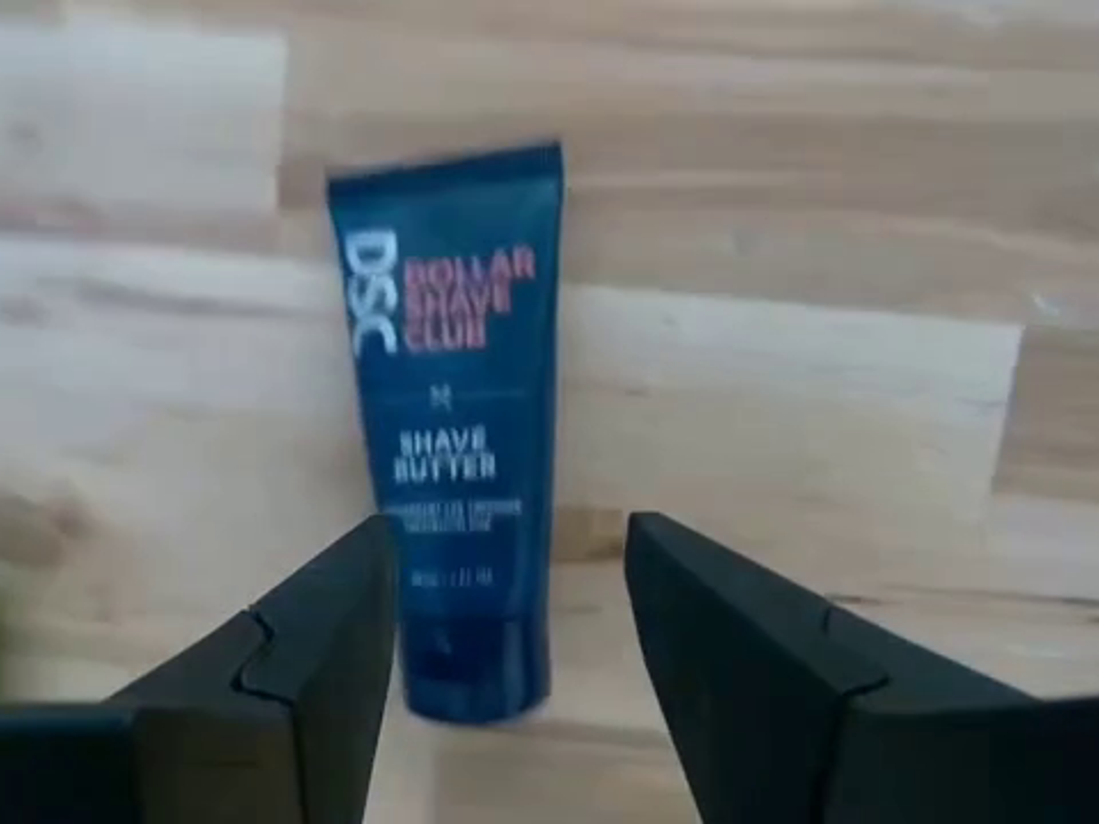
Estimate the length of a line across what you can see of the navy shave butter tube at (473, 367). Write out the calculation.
True span ≈ 10.4 cm
Endpoints: (442, 162), (526, 707)
Span in the image = √((526 − 442)² + (707 − 162)²) = 551 px
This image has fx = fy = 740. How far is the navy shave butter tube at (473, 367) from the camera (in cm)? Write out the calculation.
Distance = focal length × true span / span in the image = 740 × 10.4 / 551 = 14.0 cm
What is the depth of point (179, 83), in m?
0.156
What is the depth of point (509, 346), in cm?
13.8
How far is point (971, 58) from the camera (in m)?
0.137
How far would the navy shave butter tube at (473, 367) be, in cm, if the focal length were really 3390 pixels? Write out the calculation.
Distance = focal length × true span / span in the image = 3390 × 10.4 / 551 = 64.0 cm
